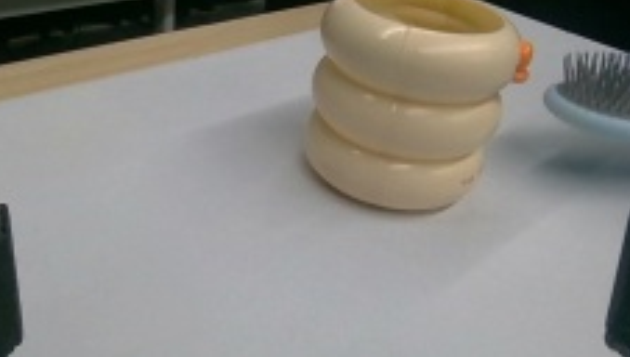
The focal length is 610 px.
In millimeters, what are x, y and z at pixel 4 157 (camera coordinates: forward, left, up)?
(317, 171, 12)

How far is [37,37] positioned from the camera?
1.990 metres

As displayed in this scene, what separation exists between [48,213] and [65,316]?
7.1 cm

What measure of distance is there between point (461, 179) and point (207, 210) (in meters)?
0.135

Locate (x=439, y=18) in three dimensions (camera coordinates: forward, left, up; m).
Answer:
(0.339, -0.067, 0.087)

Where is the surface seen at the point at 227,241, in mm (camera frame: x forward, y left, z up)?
(292, 43, -31)

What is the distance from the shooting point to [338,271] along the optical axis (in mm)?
288

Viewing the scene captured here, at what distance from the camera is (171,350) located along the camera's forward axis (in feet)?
0.757

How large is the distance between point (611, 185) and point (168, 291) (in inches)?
11.65

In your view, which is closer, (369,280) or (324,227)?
(369,280)

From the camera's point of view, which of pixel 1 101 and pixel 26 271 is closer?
pixel 26 271

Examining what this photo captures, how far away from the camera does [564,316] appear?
0.289 metres

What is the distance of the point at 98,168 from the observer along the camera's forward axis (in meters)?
0.324

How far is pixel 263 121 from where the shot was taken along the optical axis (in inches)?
15.77

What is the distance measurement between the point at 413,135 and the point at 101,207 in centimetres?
16.0

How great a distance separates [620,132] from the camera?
1.210ft

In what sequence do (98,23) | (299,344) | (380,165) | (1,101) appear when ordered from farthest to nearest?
(98,23), (1,101), (380,165), (299,344)

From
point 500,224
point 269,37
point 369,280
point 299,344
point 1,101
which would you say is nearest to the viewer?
point 299,344

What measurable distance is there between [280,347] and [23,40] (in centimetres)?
203.9

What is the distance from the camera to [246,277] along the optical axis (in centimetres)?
27.3

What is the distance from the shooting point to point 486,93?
30.0 centimetres

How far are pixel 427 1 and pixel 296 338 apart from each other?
205 mm
